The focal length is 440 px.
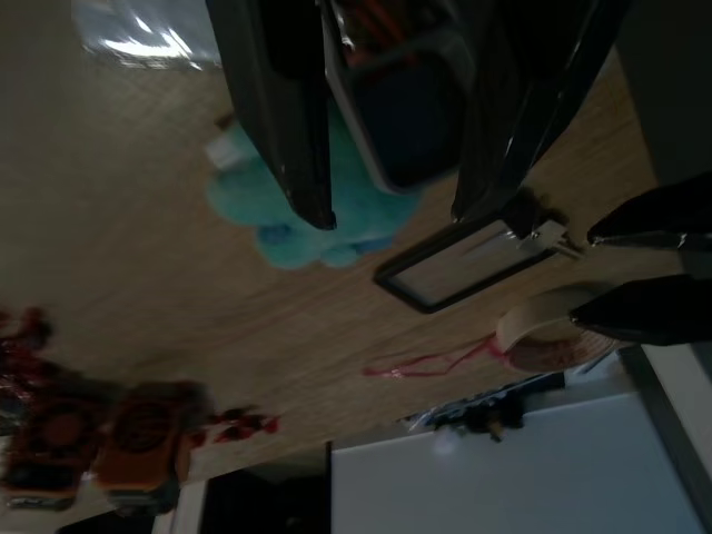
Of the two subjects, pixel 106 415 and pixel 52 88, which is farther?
pixel 106 415

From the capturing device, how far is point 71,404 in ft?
1.35

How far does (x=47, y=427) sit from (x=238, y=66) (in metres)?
0.45

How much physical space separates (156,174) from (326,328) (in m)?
0.17

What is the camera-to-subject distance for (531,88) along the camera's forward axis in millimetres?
65

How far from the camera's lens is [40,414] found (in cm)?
39.6

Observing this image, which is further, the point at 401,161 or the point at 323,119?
the point at 401,161

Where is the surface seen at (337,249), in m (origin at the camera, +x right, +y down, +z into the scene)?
(-0.010, -0.012, 0.217)

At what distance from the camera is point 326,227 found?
0.10m

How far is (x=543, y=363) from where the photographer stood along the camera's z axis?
1.234 ft

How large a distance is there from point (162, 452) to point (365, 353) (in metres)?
0.21

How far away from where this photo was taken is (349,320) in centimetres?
33.9

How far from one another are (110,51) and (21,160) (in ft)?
0.28

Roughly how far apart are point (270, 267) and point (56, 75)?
14.7 cm

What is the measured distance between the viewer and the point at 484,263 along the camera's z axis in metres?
0.29

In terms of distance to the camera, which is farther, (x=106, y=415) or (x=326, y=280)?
(x=106, y=415)

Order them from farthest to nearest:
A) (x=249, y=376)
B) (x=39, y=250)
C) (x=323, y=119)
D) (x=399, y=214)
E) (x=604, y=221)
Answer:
1. (x=249, y=376)
2. (x=39, y=250)
3. (x=399, y=214)
4. (x=604, y=221)
5. (x=323, y=119)

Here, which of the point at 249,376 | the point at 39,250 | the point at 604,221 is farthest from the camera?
the point at 249,376

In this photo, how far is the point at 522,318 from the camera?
1.073 feet

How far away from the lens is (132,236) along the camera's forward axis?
0.26 meters

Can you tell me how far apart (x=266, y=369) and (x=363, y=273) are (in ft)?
0.52

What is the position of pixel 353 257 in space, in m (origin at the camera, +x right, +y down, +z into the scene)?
(-0.003, -0.009, 0.226)

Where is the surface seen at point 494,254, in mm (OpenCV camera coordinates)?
(87, -13, 283)
